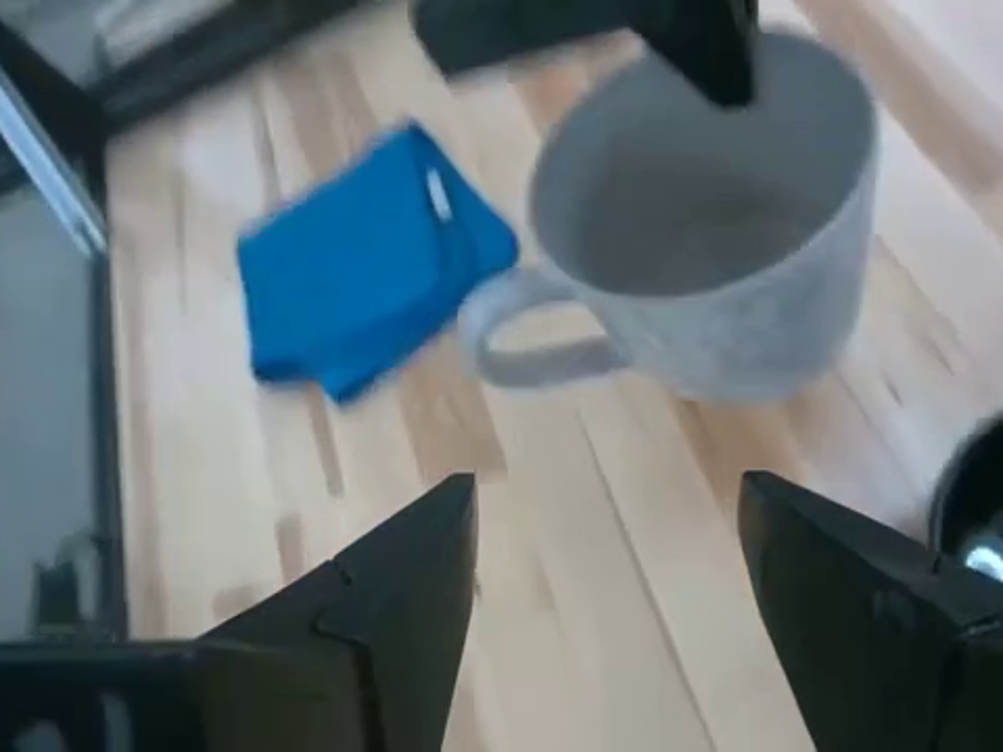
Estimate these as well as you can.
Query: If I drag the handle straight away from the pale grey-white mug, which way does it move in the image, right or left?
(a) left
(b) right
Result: a
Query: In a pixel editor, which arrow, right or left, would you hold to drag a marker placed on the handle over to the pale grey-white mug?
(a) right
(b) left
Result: a
